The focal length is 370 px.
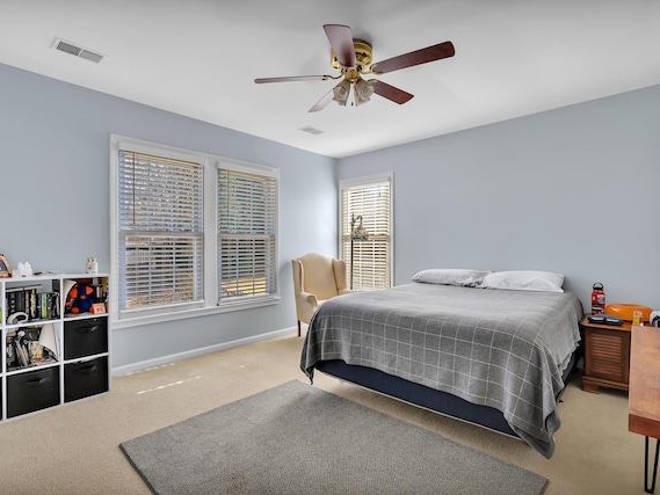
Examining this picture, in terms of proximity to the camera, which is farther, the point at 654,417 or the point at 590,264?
the point at 590,264

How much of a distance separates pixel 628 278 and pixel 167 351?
4535mm

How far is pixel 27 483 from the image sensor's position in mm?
1880

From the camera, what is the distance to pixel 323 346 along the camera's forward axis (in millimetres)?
3019

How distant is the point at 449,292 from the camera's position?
3631 mm

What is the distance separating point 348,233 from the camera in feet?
18.9

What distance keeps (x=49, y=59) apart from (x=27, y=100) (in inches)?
16.9

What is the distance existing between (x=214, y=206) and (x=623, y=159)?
4121mm

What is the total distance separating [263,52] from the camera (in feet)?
8.72

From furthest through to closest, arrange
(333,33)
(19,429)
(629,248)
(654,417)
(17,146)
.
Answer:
(629,248) > (17,146) > (19,429) > (333,33) > (654,417)

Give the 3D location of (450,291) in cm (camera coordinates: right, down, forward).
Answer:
(120, 44, 371)

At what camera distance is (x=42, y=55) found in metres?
2.68

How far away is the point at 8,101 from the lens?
9.29ft

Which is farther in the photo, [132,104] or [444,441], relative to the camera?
[132,104]

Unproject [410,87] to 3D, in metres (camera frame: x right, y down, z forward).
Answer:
(0.71, -1.42, 3.29)

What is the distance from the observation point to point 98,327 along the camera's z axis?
3011 mm

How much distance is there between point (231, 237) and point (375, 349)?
2.41 metres

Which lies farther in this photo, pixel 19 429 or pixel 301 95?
pixel 301 95

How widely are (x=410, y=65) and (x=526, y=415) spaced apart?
6.94 feet

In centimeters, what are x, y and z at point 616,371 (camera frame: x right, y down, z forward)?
(233, 101, 305)

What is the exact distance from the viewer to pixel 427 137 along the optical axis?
4.80 m

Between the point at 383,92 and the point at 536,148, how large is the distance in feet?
7.13

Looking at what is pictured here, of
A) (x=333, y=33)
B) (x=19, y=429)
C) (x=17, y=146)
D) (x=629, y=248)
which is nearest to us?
(x=333, y=33)
